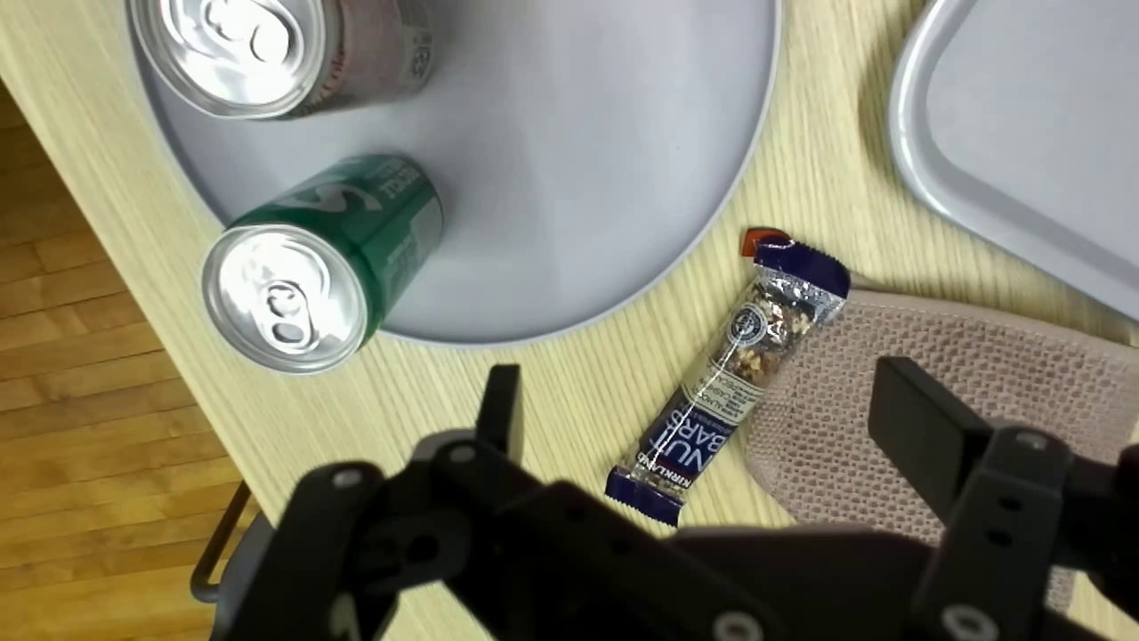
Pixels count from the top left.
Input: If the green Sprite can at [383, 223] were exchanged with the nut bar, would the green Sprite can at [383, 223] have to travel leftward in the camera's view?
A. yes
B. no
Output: B
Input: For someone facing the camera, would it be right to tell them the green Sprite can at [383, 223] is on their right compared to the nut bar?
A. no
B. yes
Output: B
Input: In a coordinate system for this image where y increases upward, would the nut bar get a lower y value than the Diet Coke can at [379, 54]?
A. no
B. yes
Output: B
